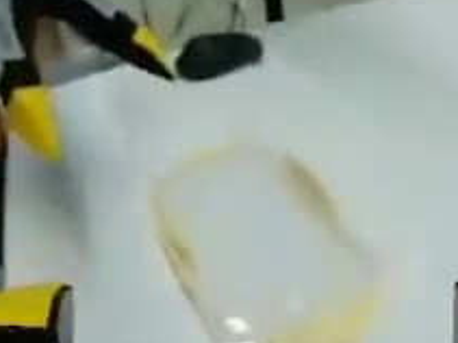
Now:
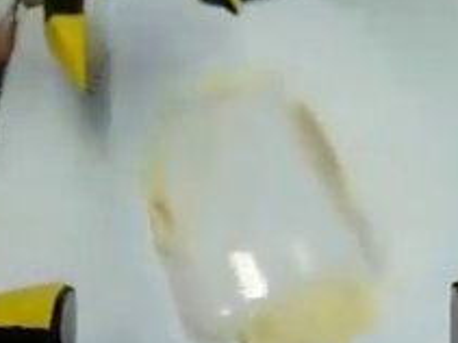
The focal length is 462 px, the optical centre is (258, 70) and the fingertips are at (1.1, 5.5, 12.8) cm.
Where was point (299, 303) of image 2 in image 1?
[311, 321]
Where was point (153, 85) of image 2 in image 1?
[148, 152]
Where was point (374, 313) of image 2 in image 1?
[381, 324]
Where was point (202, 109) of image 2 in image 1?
[199, 168]
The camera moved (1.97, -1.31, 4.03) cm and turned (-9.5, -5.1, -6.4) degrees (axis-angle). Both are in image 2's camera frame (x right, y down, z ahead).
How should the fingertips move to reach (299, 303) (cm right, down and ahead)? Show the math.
Match in image 1: (311, 321)
Lens distortion: too large to triangulate
Estimated depth ≈ 20.3 cm
Right of the camera ≈ 2.0 cm
Down from the camera ≈ 11.3 cm
Offset = (right, down, depth) − fingertips = (2.0, 11.3, 20.3) − (1.1, 5.5, 12.8) = (0.9, 5.8, 7.5) cm
Between the fingers? no
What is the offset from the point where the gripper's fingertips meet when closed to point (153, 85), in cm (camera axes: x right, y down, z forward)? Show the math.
Match in image 1: (148, 152)
Lens distortion: small
Without the rotation = (148, 152) rotated by (9.5, 5.1, 6.4) degrees = (188, 64)
Shift in x = 188 − 153 = 35 px
Pixels from centre = 188 − 258 = -70 px
Depth = (focal length × move right − pixels from centre × move ahead) ÷ shift = (462 × 1.97 − (-70) × 4.03) ÷ 35 = (910.14 − (-282.1)) ÷ 35 = 1192.24 ÷ 35 = 34.1 cm
Right of the camera ≈ -7.9 cm
Down from the camera ≈ 1.2 cm
Offset = (right, down, depth) − fingertips = (-7.9, 1.2, 34.1) − (1.1, 5.5, 12.8) = (-9.0, -4.3, 21.3) cm
Between the fingers? no
